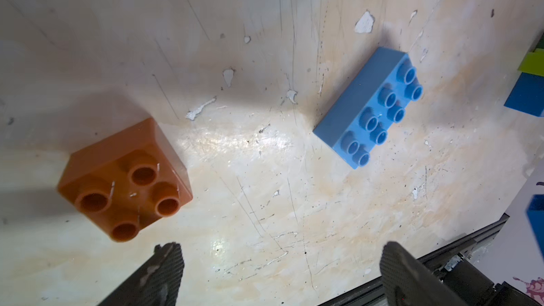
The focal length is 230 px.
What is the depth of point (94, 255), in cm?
10.7
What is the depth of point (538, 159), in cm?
50.3
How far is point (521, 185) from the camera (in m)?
0.53
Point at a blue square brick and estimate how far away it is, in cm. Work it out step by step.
Pixel: (377, 96)
Endpoints: (335, 151), (409, 60)
Size in the image = √((409 - 335)² + (151 - 60)²) = 117 px
Physical size ≈ 6.2 cm
Depth = focal length · physical size / size in the image = 230 · 6.2 / 117 = 12.2 cm
